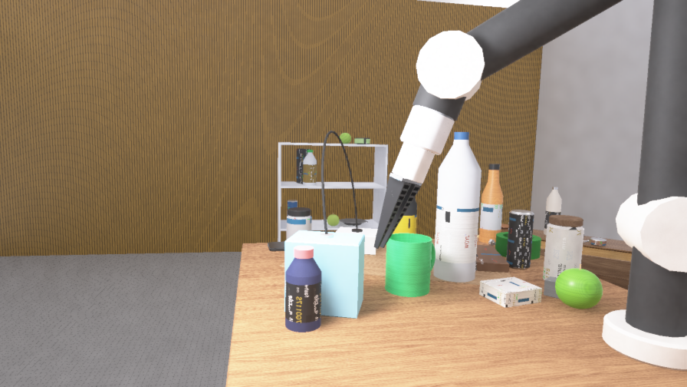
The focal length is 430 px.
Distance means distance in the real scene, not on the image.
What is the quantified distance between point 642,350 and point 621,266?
197.3cm

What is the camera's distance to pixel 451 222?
35.19 inches

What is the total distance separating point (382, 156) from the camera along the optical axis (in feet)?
7.552

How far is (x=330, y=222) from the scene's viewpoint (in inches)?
88.91

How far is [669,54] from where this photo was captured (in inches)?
21.91

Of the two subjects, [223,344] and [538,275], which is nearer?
[538,275]

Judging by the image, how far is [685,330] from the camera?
0.584 m

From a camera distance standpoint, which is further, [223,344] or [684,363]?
[223,344]

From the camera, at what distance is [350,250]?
691mm

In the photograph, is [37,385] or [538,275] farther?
[37,385]

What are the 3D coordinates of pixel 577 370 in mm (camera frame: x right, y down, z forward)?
(303, 228, 558)

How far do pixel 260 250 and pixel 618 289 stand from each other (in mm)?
815

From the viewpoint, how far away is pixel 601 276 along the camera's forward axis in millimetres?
2406

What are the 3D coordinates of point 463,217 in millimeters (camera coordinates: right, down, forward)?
(246, 50, 887)

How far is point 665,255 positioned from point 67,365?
8.012ft

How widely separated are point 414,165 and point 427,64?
0.498 feet

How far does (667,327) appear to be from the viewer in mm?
582
